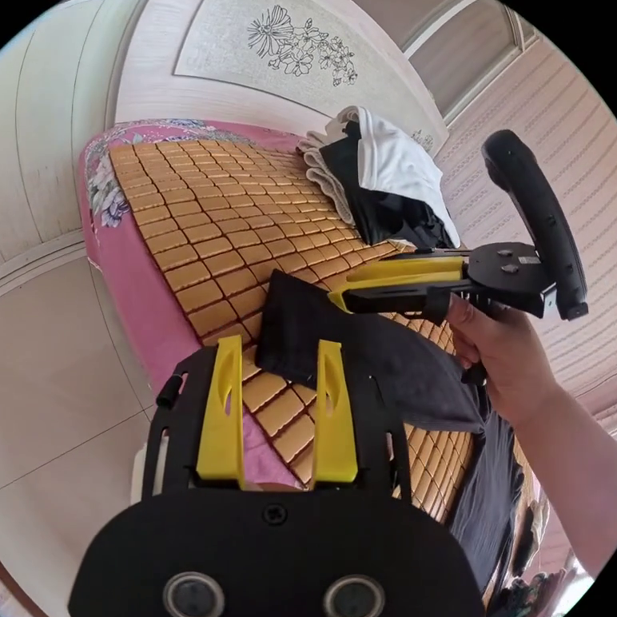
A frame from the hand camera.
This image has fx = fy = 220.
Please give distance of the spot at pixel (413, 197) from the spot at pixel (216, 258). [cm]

~35.5 centimetres

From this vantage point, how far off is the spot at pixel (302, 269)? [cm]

~33.3 centimetres

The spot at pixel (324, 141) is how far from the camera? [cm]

~49.0 centimetres

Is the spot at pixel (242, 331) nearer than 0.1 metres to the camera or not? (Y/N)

N

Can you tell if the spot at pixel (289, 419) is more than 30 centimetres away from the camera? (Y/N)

N

